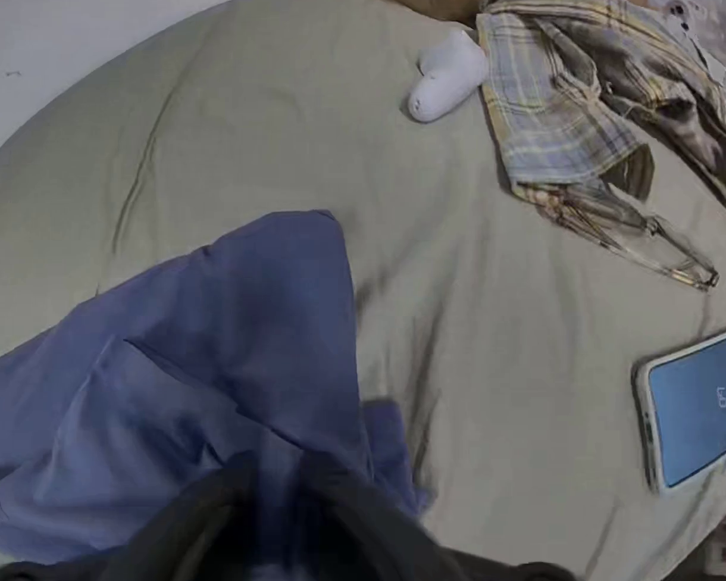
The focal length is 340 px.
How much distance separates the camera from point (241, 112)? That's 29.5 centimeters.
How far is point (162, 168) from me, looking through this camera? Point (162, 168) sits about 26.8 centimeters away.
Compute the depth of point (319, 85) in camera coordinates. The depth is 30.1 centimeters.
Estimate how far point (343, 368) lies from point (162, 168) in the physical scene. 26.1 centimeters
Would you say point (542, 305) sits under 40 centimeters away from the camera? Yep
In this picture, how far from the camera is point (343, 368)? Approximately 15.5 centimeters.
